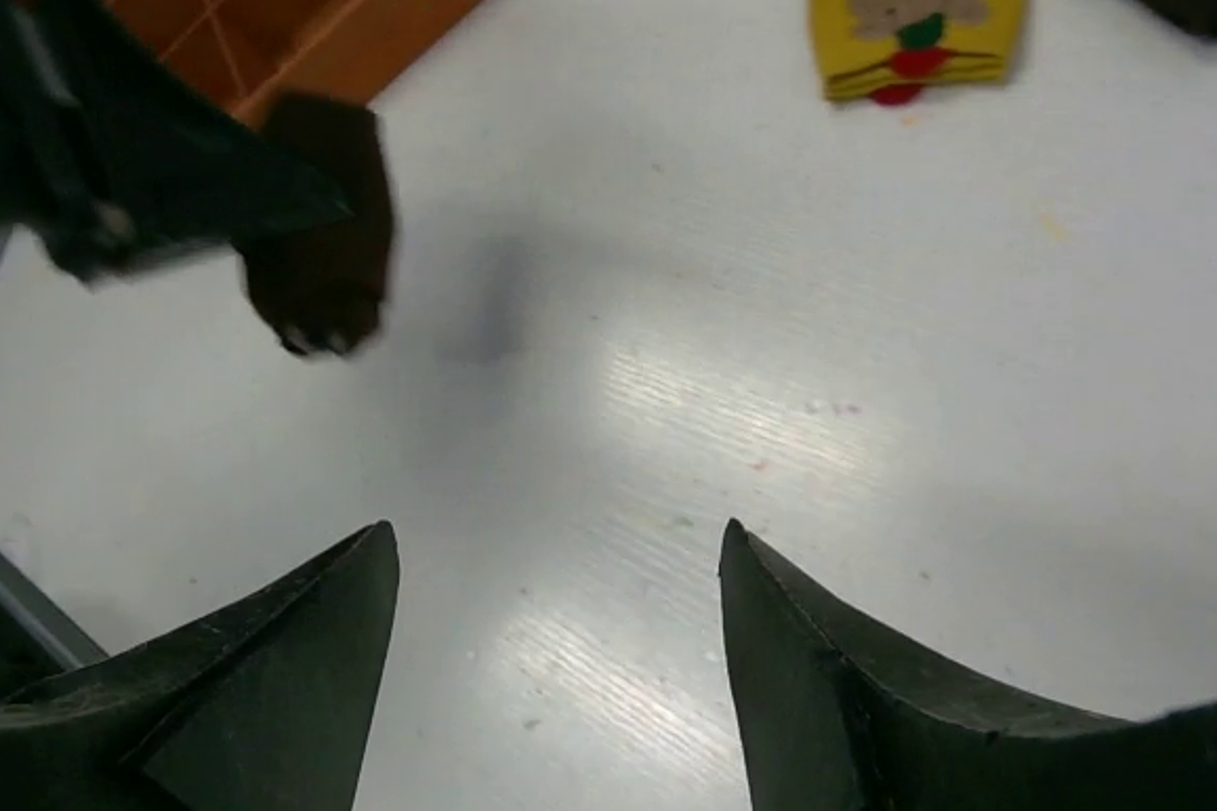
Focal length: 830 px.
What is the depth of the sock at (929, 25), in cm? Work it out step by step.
Real size ≈ 8.0 cm
Opposite edges: (812, 25), (1020, 25)
Apparent size = 1020 − 812 = 208 px
Depth = focal length × real size ÷ apparent size = 830 × 8.0 ÷ 208 = 31.9 cm
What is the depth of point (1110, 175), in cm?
29.5
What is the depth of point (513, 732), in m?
0.354
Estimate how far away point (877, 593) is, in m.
0.302
